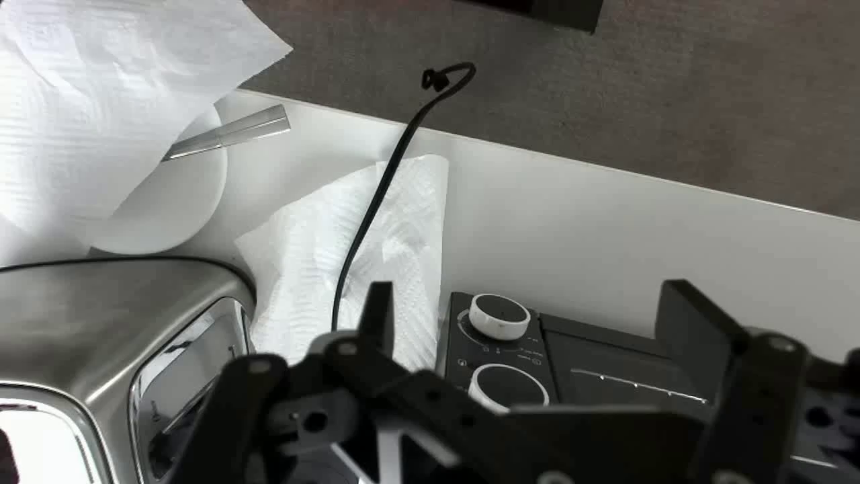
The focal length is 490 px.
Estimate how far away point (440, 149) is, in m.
0.389
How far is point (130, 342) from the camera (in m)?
0.289
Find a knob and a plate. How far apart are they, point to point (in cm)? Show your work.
Knob: at (500, 318), depth ≈ 32.8 cm
Plate: at (168, 207), depth ≈ 39.5 cm
Offset across the image ≈ 26.8 cm
Depth offset = 39.5 - 32.8 = 6.7 cm
Distance = sqrt(offset across the image^2 + depth offset^2) = sqrt(26.8^2 + 6.7^2) = 27.6 cm
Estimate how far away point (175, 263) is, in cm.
39.4
